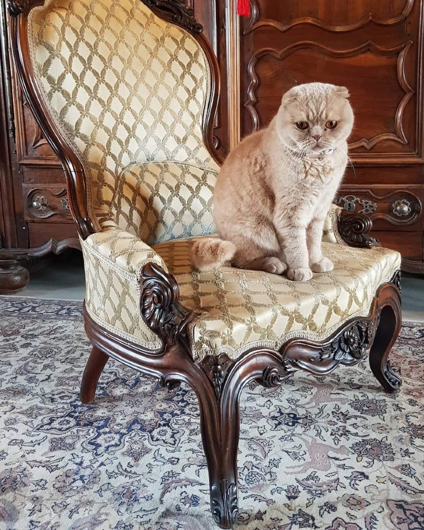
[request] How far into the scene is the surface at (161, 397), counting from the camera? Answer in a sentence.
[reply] The depth of the surface at (161, 397) is 224.8cm.
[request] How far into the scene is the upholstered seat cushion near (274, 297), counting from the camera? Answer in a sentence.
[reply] The depth of the upholstered seat cushion near (274, 297) is 178.9cm.
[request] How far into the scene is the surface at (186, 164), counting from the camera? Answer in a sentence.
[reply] The depth of the surface at (186, 164) is 232.8cm.
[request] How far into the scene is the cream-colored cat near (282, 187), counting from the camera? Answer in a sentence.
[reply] The depth of the cream-colored cat near (282, 187) is 193.5cm.
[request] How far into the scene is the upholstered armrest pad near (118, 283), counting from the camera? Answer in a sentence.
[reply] The depth of the upholstered armrest pad near (118, 283) is 181.8cm.
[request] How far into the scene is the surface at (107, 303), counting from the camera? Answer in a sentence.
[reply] The depth of the surface at (107, 303) is 189.2cm.
